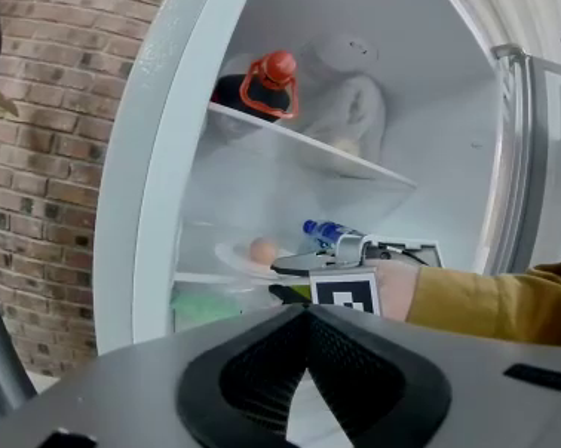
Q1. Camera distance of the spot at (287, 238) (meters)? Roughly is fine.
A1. about 0.63 m

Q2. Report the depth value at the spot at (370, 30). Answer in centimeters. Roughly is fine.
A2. about 26 cm

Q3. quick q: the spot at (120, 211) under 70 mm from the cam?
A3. no

